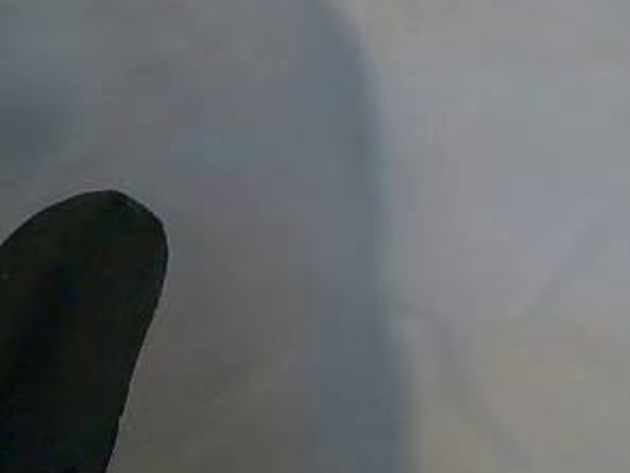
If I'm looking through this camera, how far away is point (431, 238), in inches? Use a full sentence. Point (431, 238) lies at roughly 16.1 inches from the camera.
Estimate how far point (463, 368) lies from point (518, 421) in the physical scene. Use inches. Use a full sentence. Point (518, 421) and point (463, 368) are 1.3 inches apart.
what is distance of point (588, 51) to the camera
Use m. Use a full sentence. In this image, the depth of point (588, 51) is roughly 0.501 metres.
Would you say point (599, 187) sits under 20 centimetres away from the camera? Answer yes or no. no
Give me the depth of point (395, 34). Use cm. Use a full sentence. Relative to the camera, point (395, 34) sits at a depth of 55.9 centimetres.
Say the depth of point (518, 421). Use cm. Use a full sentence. The depth of point (518, 421) is 33.1 centimetres.
